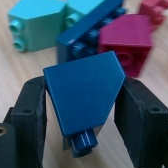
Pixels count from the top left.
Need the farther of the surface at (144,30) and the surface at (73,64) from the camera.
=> the surface at (144,30)
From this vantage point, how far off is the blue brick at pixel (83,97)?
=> I'd estimate 8 cm.
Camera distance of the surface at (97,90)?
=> Close to 9 cm.
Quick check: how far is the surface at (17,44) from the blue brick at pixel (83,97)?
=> I'd say 9 cm.
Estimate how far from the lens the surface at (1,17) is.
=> The camera is 18 cm from the surface at (1,17).
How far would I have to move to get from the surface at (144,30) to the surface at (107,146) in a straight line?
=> About 7 cm.
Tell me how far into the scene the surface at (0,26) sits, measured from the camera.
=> 17 cm from the camera.
